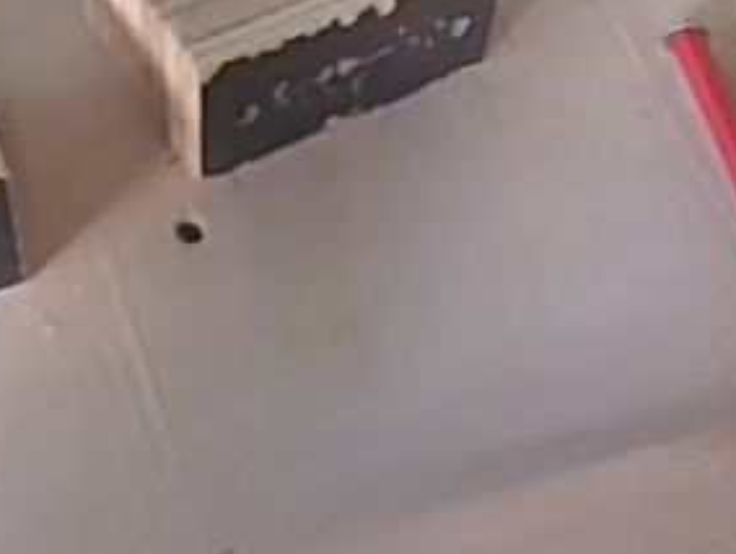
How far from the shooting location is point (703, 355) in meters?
0.499

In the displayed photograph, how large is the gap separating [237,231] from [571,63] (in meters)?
0.146

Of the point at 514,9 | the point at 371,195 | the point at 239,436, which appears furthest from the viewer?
the point at 514,9

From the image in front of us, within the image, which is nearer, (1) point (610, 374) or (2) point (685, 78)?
(1) point (610, 374)

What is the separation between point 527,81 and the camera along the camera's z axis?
0.567m

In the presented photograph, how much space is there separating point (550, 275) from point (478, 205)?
3.7 centimetres

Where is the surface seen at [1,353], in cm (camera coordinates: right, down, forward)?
(-11.9, 2.5, 48.4)

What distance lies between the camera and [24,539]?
45.0 centimetres

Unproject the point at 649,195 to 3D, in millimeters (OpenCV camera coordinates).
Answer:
(97, -28, 540)

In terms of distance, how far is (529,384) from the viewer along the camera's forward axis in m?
0.488

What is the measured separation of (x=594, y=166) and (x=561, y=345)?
0.078m

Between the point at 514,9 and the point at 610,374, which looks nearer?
the point at 610,374

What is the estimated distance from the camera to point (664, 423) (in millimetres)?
479

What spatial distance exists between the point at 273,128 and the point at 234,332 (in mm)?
75

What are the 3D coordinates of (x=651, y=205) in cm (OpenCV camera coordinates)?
(9.8, -2.4, 53.8)

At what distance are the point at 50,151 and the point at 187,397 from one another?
0.378 ft

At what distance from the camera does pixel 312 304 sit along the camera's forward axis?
503 millimetres

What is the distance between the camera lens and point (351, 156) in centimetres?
54.0

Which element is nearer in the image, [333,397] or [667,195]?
[333,397]

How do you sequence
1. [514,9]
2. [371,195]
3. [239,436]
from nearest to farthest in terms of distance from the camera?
[239,436] < [371,195] < [514,9]

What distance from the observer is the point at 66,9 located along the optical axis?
1.883ft

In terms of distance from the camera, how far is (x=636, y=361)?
0.496 m

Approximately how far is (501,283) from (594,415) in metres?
0.058
